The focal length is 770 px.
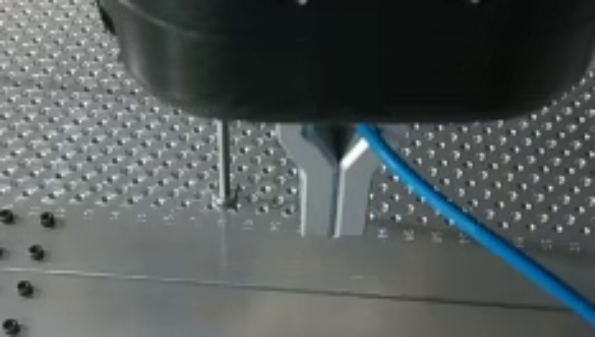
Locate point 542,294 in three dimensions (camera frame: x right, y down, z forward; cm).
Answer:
(17.0, 8.8, 54.7)

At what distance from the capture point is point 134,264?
0.545m

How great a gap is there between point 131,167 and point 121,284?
11.0cm

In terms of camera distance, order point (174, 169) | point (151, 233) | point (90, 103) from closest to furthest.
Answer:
point (151, 233), point (174, 169), point (90, 103)

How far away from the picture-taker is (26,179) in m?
0.593

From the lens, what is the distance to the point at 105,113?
646mm

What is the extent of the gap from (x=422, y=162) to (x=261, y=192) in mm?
134

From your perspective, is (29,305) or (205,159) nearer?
(29,305)

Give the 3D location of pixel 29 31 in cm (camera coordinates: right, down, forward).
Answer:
(-24.8, -12.6, 71.1)

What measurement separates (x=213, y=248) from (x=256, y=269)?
3.6cm

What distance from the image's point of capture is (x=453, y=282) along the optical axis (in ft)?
1.803

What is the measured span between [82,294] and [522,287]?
0.305 m

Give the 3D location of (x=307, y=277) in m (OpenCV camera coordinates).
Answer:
(0.007, 0.076, 0.546)

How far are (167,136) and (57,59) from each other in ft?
0.461

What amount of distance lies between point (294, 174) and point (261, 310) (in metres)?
0.126

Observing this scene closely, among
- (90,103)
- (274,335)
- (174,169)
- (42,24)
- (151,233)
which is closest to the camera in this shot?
(274,335)

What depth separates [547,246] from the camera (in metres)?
0.576

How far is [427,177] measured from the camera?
2.017 ft

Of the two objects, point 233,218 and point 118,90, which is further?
point 118,90

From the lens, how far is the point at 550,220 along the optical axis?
1.944 feet

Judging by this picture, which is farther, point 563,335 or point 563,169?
point 563,169

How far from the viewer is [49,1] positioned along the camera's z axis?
744 mm

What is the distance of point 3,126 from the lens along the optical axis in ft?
2.066
